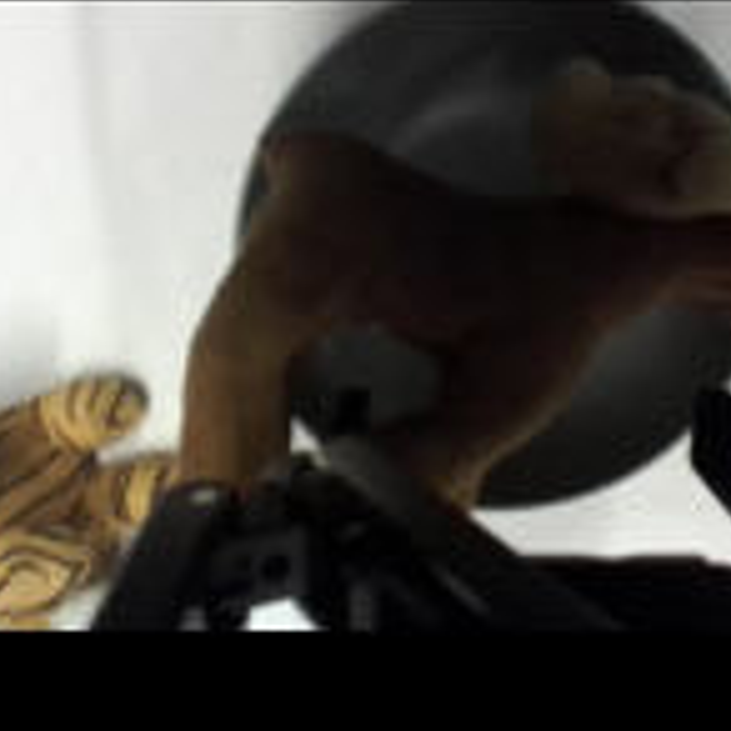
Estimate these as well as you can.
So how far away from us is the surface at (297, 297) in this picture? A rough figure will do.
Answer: The depth is 14 cm.
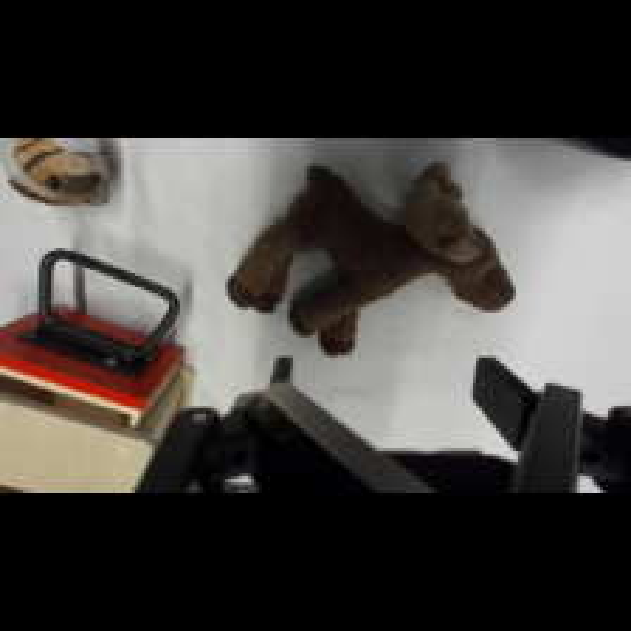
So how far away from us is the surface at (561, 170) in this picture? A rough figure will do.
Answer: The depth is 28 cm.
